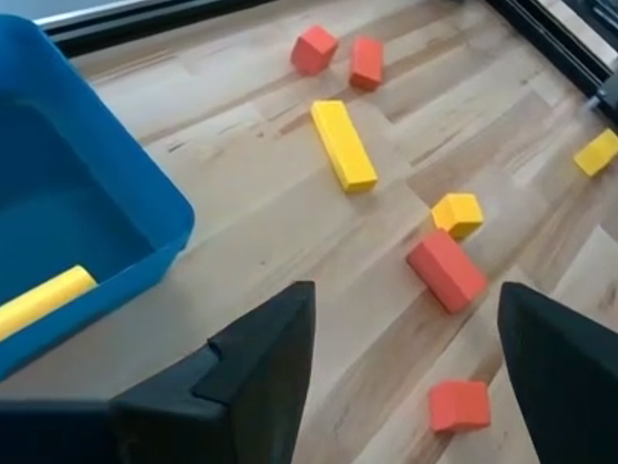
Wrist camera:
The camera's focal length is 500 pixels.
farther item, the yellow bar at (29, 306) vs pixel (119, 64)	Pixel (119, 64)
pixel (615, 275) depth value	48.7 centimetres
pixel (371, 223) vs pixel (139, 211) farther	Pixel (371, 223)
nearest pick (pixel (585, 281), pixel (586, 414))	Pixel (586, 414)
